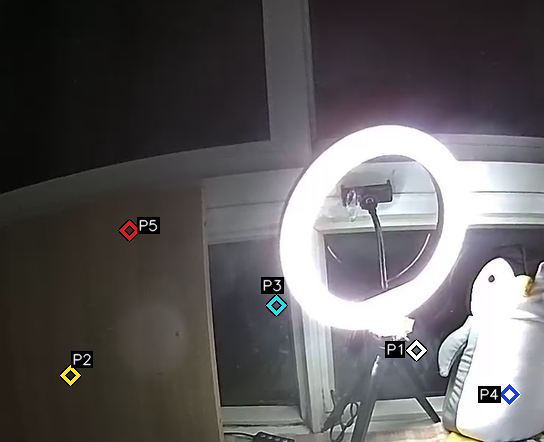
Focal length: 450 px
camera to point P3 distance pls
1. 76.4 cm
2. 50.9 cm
1
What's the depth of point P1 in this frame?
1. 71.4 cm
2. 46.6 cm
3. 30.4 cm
1
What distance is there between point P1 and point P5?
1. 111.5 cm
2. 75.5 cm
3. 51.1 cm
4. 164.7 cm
3
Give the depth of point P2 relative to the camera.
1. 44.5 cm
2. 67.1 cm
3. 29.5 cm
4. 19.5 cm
2
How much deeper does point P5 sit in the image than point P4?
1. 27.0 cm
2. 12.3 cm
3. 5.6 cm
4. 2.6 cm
2
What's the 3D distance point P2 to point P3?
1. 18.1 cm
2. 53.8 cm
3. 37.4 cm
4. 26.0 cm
3
